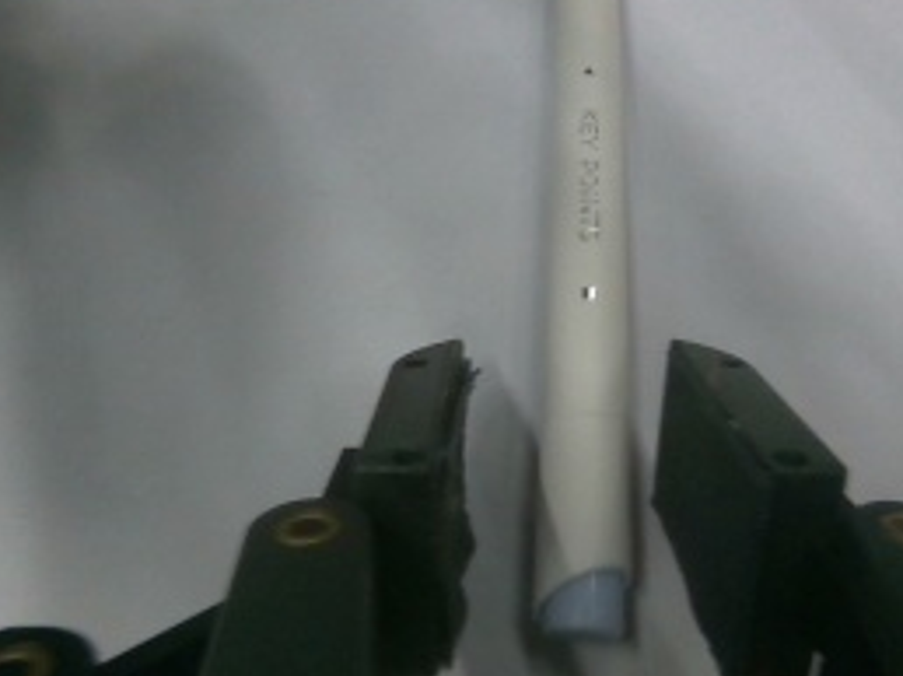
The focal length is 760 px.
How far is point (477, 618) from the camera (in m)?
0.102
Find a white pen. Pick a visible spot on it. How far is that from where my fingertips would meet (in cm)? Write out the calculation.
Where the fingertips would meet: pixel (549, 411), depth ≈ 11.2 cm
White pen: pixel (586, 544), depth ≈ 9.6 cm
Ahead = object depth - fingertip depth = 9.6 - 11.2 = -1.6 cm
Right of the fingertips ≈ 0.3 cm
Down from the fingertips ≈ 1.6 cm
Total distance = √(ahead² + right² + down²) = √((-1.6)² + 0.3² + 1.6²) = 2.3 cm
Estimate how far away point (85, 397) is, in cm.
11.9
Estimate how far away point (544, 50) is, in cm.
15.5
